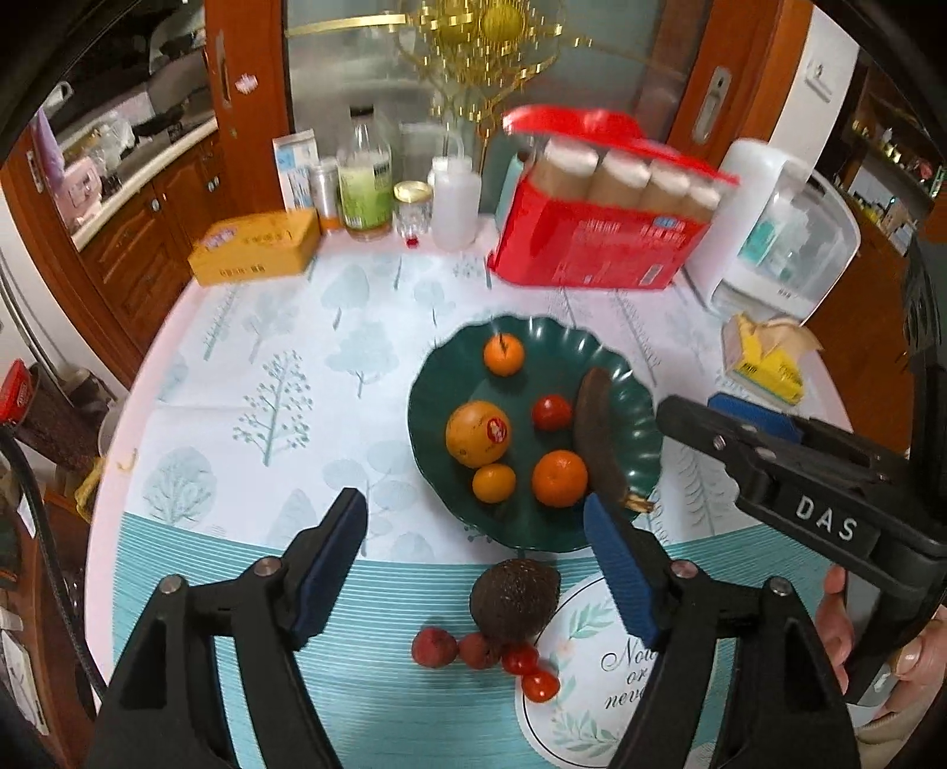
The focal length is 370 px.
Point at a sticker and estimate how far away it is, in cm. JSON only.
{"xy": [497, 431], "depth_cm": 27.4}
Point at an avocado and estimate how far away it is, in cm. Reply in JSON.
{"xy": [513, 598], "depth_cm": 20.8}
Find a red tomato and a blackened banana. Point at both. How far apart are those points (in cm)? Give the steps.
Red tomato: at (551, 412), depth ≈ 31.2 cm
Blackened banana: at (598, 438), depth ≈ 29.9 cm
Difference in the image plane ≈ 4.5 cm
Depth difference = 31.2 − 29.9 = 1.3 cm
Distance = √(difference in the image plane² + depth difference²) = √(4.5² + 1.3²) = 4.7 cm
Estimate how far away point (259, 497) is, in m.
0.27
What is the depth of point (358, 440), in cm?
31.2
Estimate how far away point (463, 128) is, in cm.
44.0
